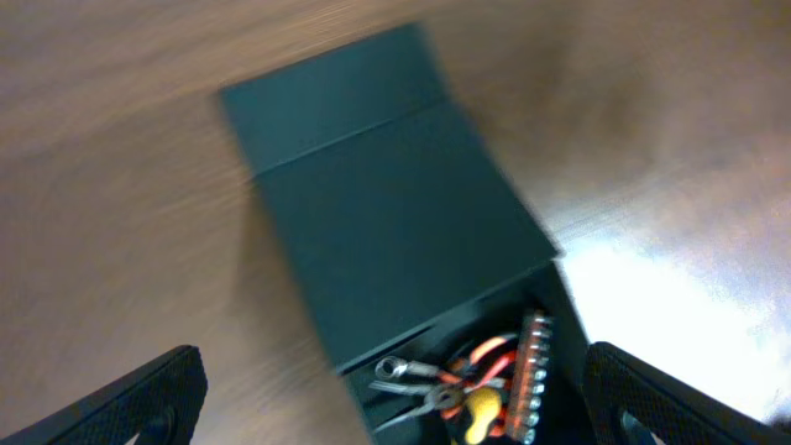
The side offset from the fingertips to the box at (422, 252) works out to 0.8 inches to the right.
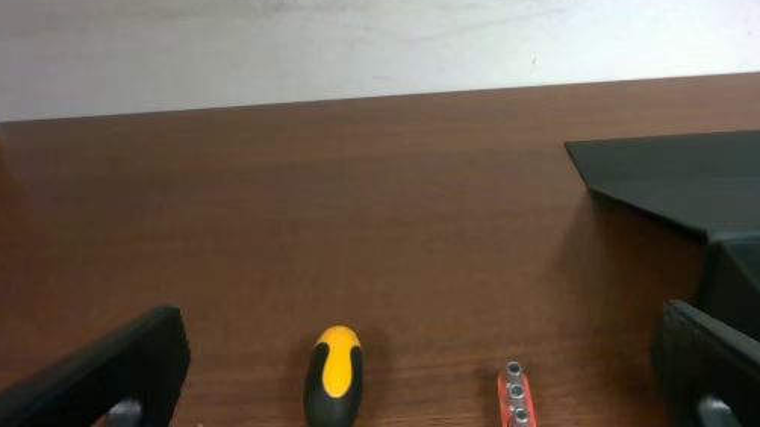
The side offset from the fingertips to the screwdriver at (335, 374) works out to 1.7 inches to the left.
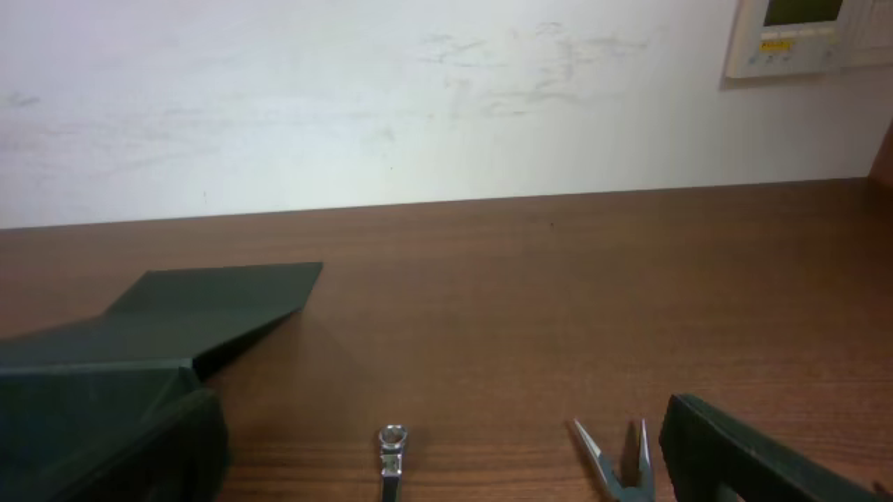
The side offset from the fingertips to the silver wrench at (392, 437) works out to 1.3 inches to the left.
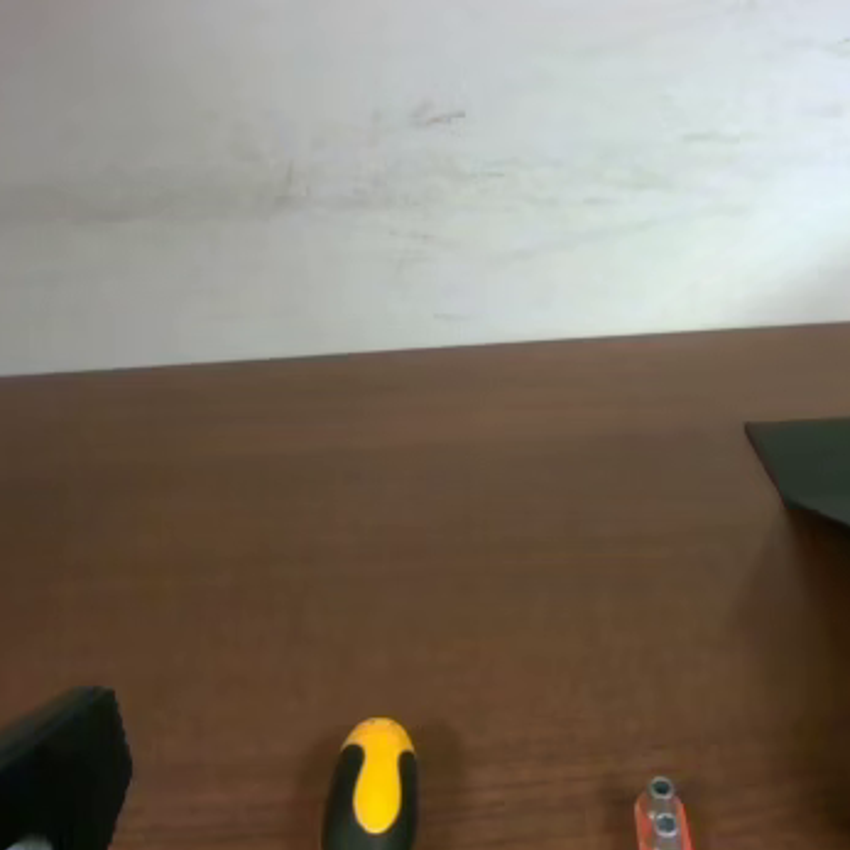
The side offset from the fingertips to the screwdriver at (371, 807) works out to 1.6 inches to the left.
